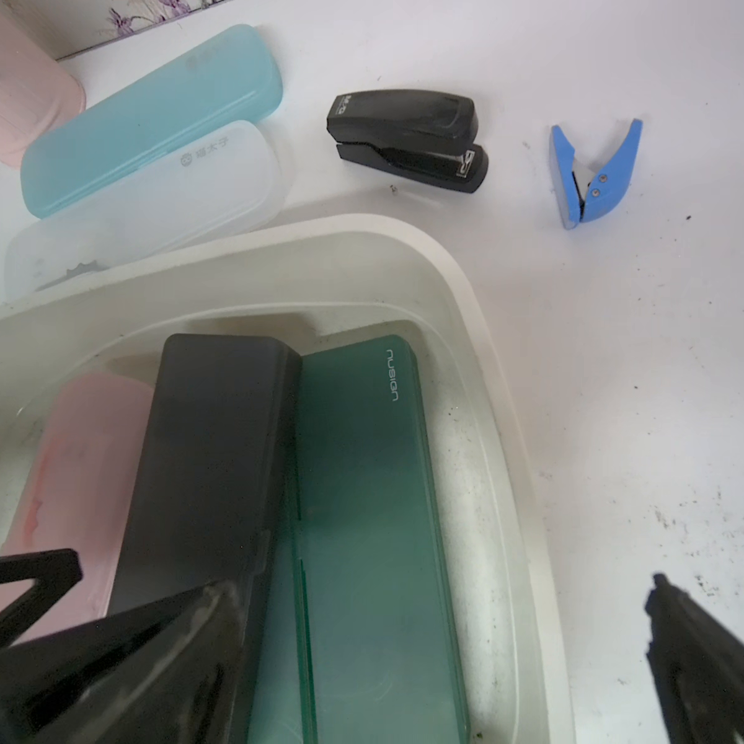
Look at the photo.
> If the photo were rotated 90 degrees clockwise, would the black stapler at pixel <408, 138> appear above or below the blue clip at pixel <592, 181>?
above
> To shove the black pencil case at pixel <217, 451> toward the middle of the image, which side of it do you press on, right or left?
left
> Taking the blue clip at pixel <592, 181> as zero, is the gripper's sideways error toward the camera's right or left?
left
